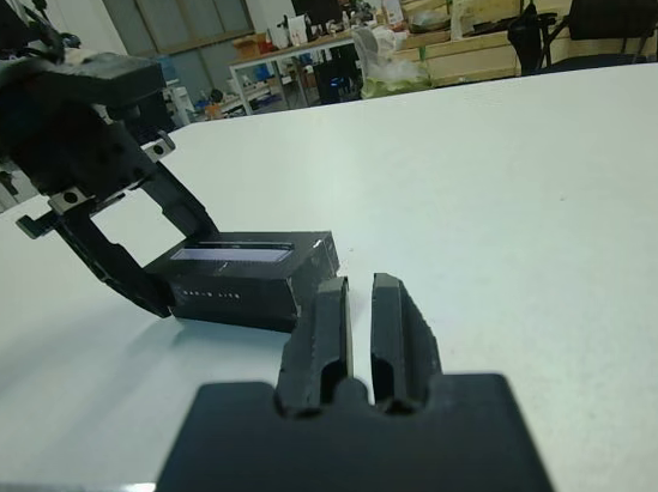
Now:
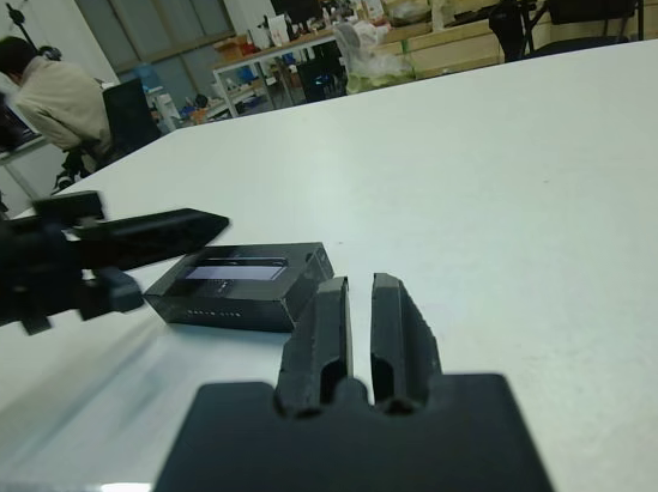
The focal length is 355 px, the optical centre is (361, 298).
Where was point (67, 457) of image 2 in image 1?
[64, 447]
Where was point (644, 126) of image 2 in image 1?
out of view
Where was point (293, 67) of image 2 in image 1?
[309, 68]
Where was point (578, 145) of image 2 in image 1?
[593, 162]
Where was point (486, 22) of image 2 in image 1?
[504, 33]
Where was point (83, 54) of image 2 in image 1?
[102, 43]
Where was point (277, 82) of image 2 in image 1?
[292, 81]
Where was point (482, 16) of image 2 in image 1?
[501, 27]
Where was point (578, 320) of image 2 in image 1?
[587, 340]
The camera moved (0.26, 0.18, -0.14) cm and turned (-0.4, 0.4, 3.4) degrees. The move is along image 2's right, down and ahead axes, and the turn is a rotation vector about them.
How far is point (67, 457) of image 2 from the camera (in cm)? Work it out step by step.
Match in image 1: (64, 447)
Lens distortion: small
Without the rotation = (64, 447) rotated by (0.4, -0.4, -3.4) degrees = (70, 462)
Shift in y = 462 − 457 = 5 px, too small to triangulate
Estimated depth ≈ 17.4 cm
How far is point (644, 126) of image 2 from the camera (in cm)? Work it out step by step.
Match in image 1: out of view, so can't triangulate
Estimated depth ≈ 28.2 cm
